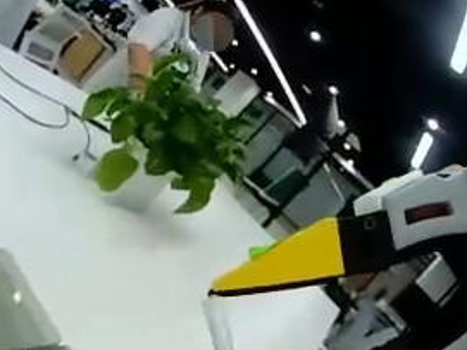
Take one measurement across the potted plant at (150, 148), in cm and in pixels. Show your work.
True span: about 27.7 cm
Edges: (94, 178), (223, 112)
Span in the image = sqrt((223 - 94)^2 + (178 - 112)^2) = 145 px
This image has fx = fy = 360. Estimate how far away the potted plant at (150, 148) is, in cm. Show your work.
Distance = focal length * true span / span in the image = 360 * 27.7 / 145 = 68.8 cm
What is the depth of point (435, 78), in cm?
325.7
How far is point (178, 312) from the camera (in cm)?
55.4
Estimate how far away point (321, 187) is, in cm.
546.1
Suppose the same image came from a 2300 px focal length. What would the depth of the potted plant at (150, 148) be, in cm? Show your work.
Distance = focal length * true span / span in the image = 2300 * 27.7 / 145 = 439.4 cm
